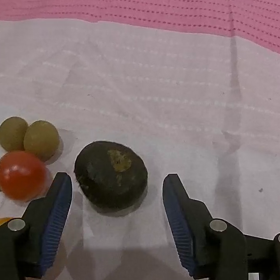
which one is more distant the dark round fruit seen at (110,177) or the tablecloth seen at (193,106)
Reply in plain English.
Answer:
From the camera's viewpoint, the farther of the dark round fruit seen at (110,177) and the tablecloth seen at (193,106) is the tablecloth.
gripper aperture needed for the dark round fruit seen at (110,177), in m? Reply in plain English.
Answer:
Edge to edge, the dark round fruit seen at (110,177) spans 0.040 meters.
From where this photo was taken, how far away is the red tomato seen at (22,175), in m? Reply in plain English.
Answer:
The distance from the camera to the red tomato seen at (22,175) is 0.125 meters.
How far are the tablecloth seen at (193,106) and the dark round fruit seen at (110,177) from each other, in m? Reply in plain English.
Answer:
The vector from the tablecloth seen at (193,106) to the dark round fruit seen at (110,177) has a length of 0.087 meters.
